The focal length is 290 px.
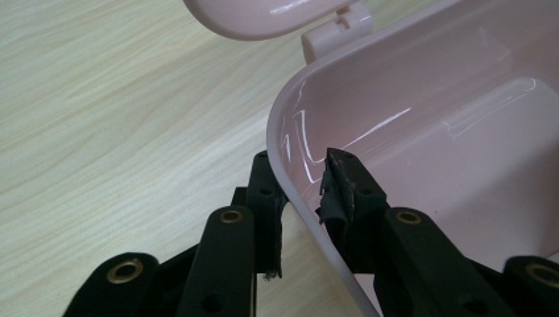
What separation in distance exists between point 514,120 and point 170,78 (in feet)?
0.874

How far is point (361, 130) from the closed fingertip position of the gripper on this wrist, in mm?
103

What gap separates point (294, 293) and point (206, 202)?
3.30 inches

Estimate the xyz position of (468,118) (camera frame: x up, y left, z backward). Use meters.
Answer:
(0.030, -0.139, -0.209)

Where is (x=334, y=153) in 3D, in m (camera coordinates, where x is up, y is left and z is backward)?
(0.002, -0.022, -0.116)

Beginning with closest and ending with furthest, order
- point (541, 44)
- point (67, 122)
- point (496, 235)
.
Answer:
point (496, 235) → point (541, 44) → point (67, 122)

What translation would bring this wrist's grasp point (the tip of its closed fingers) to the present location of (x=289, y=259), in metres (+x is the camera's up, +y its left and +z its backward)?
(-0.057, 0.003, -0.069)

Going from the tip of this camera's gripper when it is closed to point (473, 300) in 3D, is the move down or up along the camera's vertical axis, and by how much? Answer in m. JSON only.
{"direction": "down", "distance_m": 0.017}

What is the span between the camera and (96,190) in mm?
210

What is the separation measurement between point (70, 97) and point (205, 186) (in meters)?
0.149

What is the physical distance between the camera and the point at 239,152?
211 millimetres

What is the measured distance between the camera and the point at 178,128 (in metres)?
0.222

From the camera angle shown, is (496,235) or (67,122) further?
(67,122)

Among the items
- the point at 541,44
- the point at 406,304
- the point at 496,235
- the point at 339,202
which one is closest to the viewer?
the point at 406,304

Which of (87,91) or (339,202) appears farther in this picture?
(87,91)

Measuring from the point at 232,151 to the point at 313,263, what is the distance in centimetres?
9.6

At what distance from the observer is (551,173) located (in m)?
0.189

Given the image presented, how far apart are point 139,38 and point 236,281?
27.2 centimetres

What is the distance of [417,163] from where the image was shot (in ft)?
0.661

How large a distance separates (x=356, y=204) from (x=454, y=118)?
0.175m

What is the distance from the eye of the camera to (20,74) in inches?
10.07

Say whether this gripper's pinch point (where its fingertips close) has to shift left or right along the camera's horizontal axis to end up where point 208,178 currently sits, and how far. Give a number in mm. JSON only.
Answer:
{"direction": "left", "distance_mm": 60}

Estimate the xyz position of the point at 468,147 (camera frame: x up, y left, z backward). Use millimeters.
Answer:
(8, -134, -201)

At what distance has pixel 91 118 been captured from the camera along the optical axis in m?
0.233

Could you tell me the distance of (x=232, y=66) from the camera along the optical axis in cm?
23.9

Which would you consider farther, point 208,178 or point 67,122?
point 67,122

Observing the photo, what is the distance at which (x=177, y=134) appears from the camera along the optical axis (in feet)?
0.724
